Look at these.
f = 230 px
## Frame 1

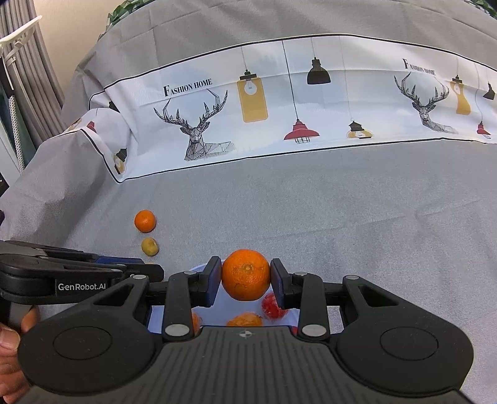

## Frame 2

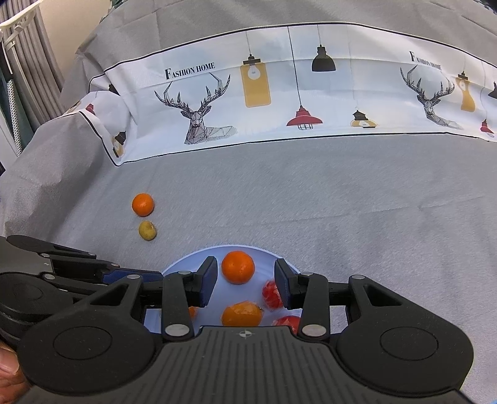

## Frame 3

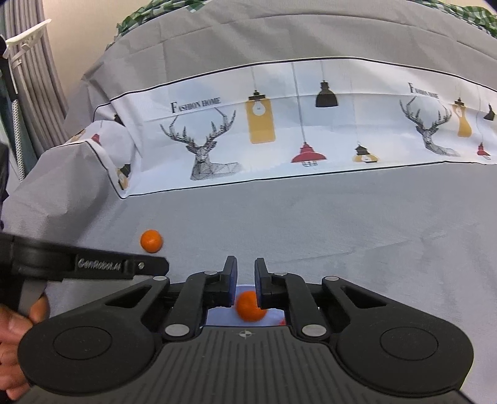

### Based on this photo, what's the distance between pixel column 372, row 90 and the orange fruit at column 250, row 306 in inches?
approx. 21.5 inches

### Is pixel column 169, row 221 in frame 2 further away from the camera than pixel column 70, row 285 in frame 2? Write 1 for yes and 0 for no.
1

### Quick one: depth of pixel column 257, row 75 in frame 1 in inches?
approx. 19.5 inches

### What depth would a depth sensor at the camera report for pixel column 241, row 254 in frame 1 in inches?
approx. 5.5 inches

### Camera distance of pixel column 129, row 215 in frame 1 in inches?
approx. 16.7 inches

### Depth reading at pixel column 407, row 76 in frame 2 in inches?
approx. 16.0 inches

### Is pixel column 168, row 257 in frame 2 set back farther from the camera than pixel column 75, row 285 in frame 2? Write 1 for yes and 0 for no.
1

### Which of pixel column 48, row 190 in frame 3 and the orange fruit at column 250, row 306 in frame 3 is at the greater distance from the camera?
pixel column 48, row 190 in frame 3

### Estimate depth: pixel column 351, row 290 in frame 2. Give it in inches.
approx. 3.2 inches

